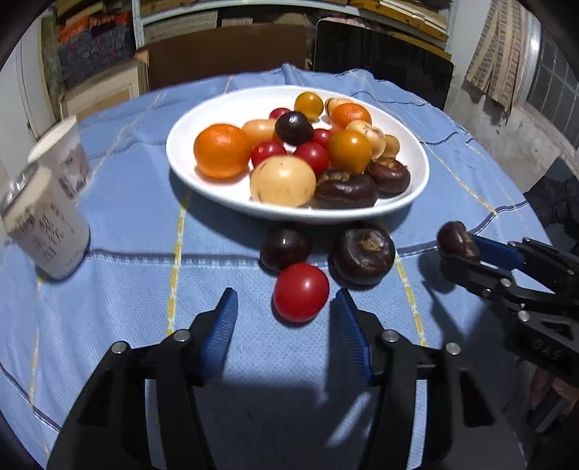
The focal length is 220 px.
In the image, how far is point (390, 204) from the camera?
0.415 ft

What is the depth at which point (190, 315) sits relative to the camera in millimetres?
119

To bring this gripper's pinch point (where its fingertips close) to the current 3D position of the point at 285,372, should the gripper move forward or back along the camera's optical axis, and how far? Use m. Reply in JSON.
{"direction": "back", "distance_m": 0.026}

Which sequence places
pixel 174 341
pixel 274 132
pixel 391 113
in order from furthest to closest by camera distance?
pixel 391 113
pixel 274 132
pixel 174 341

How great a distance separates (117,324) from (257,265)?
107 millimetres

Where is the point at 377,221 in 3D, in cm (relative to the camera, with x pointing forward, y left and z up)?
(16.9, -7.3, 1.4)

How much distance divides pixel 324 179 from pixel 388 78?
210.0cm

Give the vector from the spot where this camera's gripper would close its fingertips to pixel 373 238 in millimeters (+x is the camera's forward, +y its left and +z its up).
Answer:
(1, -54, 35)

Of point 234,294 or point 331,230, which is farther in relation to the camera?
point 331,230

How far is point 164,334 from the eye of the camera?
0.110 meters

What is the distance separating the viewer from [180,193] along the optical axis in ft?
0.562

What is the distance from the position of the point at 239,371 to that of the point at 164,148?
0.798ft

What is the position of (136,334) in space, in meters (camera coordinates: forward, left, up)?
(0.107, 0.094, -0.060)

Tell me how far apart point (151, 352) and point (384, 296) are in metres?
0.135

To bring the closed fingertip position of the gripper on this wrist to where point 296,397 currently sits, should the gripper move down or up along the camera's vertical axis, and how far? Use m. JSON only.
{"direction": "down", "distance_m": 0.050}

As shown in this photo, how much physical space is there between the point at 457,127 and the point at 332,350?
0.487 meters

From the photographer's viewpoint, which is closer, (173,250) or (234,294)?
(234,294)

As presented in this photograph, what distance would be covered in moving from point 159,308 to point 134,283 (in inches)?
1.15

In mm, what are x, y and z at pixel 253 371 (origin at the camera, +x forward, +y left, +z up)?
(104, 18, -72)

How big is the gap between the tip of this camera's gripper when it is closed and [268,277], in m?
0.016

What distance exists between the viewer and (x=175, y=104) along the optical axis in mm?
313

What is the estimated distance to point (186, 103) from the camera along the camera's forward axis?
0.311 m

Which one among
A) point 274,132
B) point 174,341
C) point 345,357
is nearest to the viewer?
point 174,341

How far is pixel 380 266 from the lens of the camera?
0.123m

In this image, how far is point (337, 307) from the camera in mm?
124

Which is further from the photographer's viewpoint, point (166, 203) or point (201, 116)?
point (201, 116)

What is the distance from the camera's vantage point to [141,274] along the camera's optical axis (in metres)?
0.130
